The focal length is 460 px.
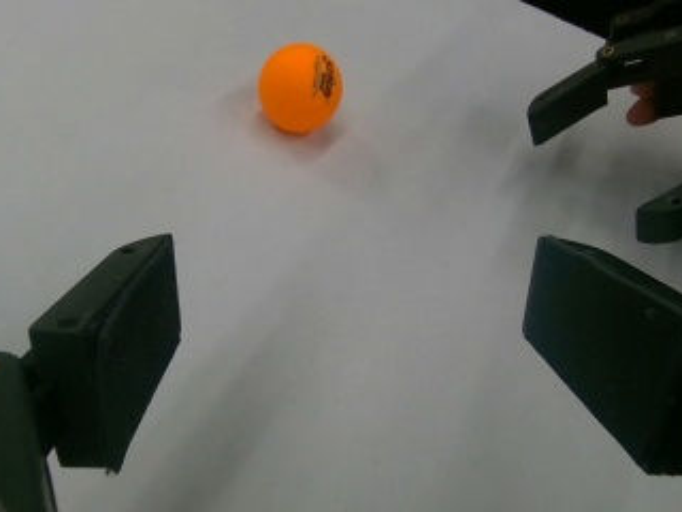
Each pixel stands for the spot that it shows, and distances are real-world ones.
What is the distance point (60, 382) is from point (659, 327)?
0.297 feet

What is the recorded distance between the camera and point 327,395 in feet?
0.52

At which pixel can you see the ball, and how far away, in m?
(301, 88), 0.202 m

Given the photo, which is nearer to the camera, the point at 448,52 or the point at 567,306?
the point at 567,306

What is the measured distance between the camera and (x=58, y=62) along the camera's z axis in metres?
0.22

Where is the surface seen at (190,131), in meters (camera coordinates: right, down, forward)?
(-0.071, -0.059, 0.213)

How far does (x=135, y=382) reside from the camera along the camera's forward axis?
77mm

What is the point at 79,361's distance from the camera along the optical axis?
63 mm

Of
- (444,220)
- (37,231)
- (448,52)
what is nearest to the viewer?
(37,231)

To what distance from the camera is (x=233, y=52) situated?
0.26 meters

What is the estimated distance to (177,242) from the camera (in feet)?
0.58

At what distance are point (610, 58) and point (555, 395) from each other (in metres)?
0.15

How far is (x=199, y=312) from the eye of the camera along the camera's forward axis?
163 millimetres

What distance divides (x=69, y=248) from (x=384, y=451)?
133mm

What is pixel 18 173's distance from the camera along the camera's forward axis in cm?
17.5

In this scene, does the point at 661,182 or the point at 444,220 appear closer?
the point at 444,220

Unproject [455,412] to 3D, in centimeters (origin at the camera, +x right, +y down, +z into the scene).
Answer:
(4.0, 5.6, 16.9)

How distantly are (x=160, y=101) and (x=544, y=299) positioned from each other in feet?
0.64
